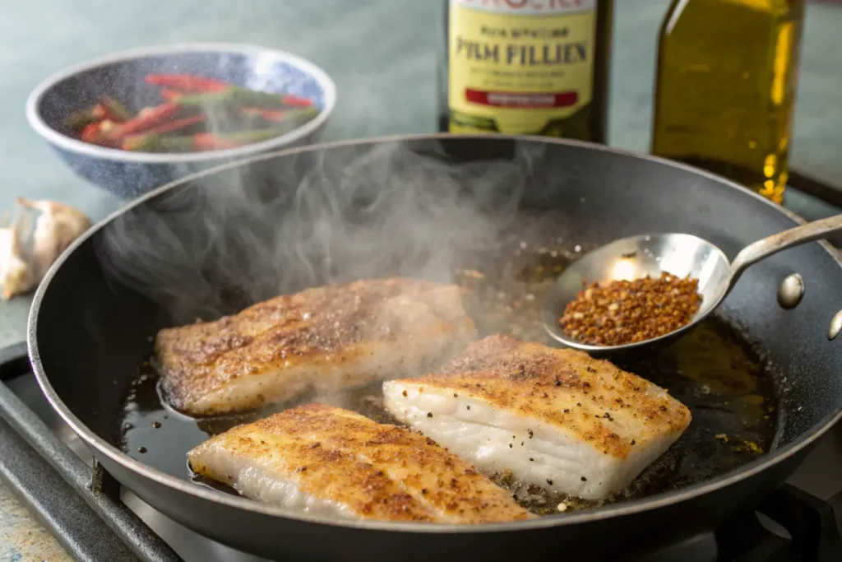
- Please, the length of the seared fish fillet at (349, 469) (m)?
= 0.103
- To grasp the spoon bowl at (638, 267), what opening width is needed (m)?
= 0.040
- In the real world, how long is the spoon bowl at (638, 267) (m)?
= 0.069
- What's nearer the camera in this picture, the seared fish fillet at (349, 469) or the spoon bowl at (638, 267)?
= seared fish fillet
